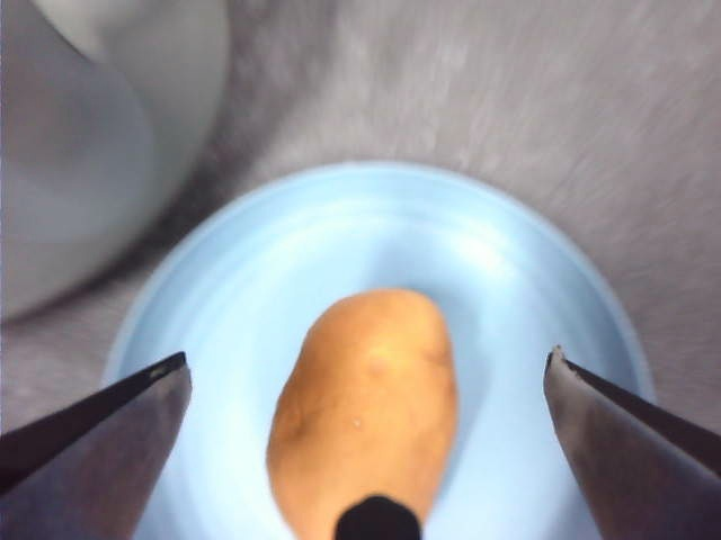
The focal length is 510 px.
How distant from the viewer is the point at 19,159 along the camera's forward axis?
0.241 m

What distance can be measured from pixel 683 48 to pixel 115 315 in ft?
0.990

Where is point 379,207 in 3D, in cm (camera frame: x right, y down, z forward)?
(0.4, -2.7, 22.6)

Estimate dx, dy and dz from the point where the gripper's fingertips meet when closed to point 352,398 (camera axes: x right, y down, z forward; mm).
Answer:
(-5, 14, 22)

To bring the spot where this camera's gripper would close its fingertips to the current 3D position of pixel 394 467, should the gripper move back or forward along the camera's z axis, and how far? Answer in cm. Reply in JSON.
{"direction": "forward", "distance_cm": 1.8}

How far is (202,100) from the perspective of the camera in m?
0.207

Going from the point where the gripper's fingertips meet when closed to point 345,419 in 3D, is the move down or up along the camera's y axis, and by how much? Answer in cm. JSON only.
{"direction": "down", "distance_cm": 2.0}

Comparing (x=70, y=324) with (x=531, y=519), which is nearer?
(x=531, y=519)

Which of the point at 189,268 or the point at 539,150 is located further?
the point at 539,150

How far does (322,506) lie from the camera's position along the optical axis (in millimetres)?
153

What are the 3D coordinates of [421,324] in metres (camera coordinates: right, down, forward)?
(0.017, 0.018, 0.166)

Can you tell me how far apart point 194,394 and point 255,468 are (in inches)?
4.14

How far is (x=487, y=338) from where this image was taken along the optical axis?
21.4cm

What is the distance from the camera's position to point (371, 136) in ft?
0.820

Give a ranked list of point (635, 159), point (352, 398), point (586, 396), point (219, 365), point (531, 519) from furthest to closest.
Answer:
point (635, 159)
point (219, 365)
point (531, 519)
point (352, 398)
point (586, 396)

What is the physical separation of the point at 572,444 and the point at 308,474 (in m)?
0.081

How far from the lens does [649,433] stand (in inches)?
3.41

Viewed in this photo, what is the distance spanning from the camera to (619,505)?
0.090 meters

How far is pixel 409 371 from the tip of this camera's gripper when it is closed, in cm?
2.8

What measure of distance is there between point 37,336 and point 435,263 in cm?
18.1

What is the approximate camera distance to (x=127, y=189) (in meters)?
0.207

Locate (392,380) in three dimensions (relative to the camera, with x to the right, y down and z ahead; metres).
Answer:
(0.007, 0.035, 0.157)

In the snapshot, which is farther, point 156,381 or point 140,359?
point 140,359

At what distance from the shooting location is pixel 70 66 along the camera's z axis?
0.832 ft

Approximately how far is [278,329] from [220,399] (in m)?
0.037

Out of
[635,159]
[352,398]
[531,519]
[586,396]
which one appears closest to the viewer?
[586,396]

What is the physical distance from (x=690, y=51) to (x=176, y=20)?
24.0 centimetres
